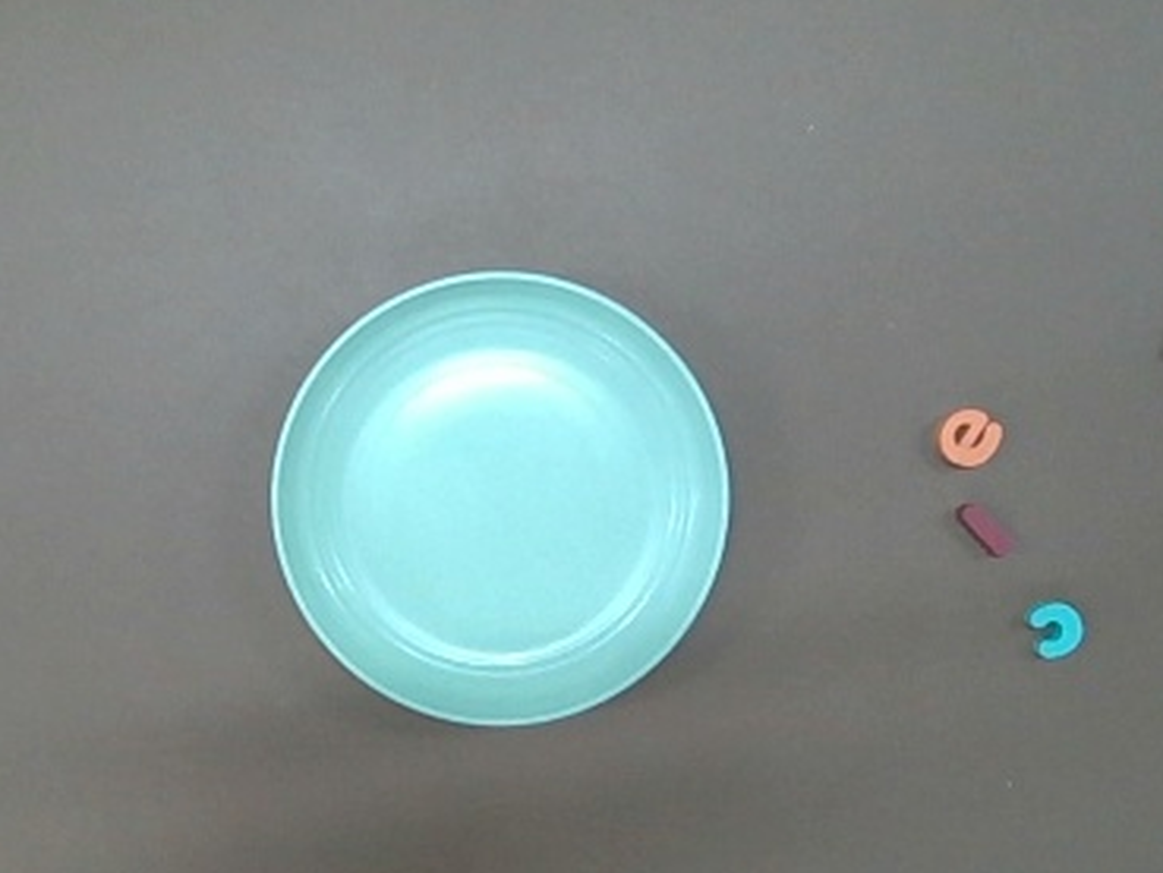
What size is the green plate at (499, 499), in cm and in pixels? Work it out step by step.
Real size: about 19.7 cm
Opposite edges: (272, 499), (729, 499)
Size in the image = 729 - 272 = 457 px
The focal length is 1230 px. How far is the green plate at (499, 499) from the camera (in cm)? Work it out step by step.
Distance = focal length * real size / size in the image = 1230 * 19.7 / 457 = 53.0 cm
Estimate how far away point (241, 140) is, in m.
0.540
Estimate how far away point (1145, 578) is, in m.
0.545
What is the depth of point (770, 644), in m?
0.556
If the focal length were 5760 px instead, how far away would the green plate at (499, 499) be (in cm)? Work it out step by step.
Distance = focal length * real size / size in the image = 5760 * 19.7 / 457 = 248.3 cm
